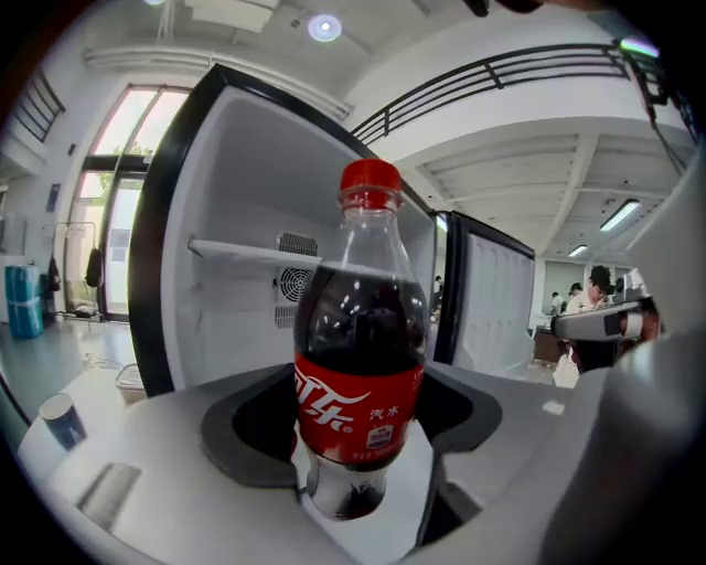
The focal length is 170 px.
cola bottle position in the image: 361,365
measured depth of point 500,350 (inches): 14.2
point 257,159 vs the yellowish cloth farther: Not in the image.
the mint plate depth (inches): Not in this picture.
